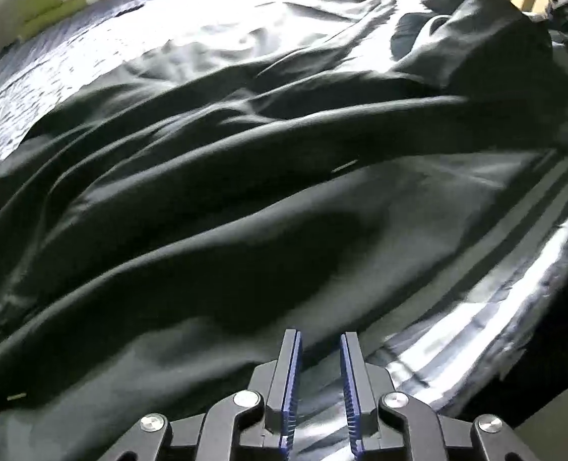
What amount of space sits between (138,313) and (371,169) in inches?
6.32

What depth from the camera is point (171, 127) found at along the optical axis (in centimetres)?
19.7

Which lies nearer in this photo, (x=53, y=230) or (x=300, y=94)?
(x=53, y=230)

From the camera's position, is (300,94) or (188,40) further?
(188,40)

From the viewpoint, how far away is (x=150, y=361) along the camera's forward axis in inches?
5.05

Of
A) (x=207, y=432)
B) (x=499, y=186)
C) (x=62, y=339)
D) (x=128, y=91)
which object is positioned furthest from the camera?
(x=128, y=91)

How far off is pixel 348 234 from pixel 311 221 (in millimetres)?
22

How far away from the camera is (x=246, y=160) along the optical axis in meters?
0.176

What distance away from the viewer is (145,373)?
0.409ft

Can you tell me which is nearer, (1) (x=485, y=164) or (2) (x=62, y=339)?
(2) (x=62, y=339)

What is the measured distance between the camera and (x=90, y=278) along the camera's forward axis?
0.156 meters

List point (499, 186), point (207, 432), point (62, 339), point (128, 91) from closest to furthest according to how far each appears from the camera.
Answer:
point (207, 432)
point (62, 339)
point (499, 186)
point (128, 91)

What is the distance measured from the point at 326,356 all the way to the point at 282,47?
0.327m

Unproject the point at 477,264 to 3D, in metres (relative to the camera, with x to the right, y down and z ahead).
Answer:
(0.119, 0.020, 0.164)

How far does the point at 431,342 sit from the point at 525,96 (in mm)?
266

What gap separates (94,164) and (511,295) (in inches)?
10.94

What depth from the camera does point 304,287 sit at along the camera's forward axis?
156 millimetres

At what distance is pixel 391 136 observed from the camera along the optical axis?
20.1 centimetres

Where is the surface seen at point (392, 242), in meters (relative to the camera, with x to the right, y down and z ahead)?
(0.063, 0.006, 0.171)

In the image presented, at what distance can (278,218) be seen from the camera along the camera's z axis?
163 mm

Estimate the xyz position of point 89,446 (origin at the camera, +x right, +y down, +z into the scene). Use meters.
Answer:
(-0.102, 0.103, 0.103)

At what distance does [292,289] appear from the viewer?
0.155 m

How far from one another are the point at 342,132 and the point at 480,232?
0.373 feet
